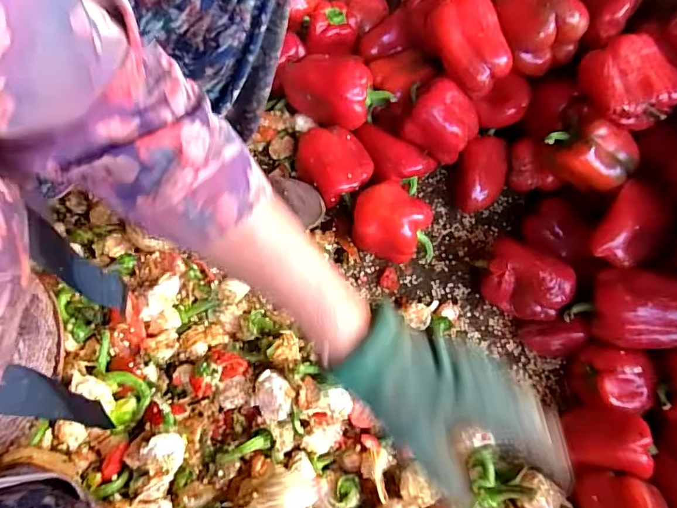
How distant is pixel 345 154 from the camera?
55.3 cm

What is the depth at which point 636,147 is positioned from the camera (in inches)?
17.64

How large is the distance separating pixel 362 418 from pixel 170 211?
30.2cm

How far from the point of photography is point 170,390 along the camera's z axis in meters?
0.481

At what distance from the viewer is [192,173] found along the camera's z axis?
0.236 meters

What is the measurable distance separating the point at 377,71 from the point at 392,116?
0.060 m

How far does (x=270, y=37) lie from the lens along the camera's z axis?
1.151 feet

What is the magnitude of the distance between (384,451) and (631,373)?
24.0cm

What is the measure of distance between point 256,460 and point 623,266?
1.314 feet

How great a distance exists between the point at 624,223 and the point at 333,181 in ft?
0.993

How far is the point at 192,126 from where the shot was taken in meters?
0.232

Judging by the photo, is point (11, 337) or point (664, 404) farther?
point (664, 404)

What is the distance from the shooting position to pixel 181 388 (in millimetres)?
486

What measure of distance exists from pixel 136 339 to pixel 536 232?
45.7cm

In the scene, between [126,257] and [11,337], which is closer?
[11,337]

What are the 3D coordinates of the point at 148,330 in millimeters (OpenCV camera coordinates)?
(-208, 84, 505)

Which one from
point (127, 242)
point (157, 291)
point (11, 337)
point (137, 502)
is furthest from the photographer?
point (127, 242)

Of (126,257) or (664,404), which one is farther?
(126,257)

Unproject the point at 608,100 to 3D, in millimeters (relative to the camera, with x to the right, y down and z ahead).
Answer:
(242, -138, 413)

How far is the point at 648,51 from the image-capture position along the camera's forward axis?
401mm

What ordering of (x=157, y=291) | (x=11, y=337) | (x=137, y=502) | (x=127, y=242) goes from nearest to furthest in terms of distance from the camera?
(x=11, y=337) → (x=137, y=502) → (x=157, y=291) → (x=127, y=242)

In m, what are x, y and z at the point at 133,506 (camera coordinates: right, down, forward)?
(-0.175, 0.216, 0.393)

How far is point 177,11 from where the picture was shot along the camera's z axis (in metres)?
0.281
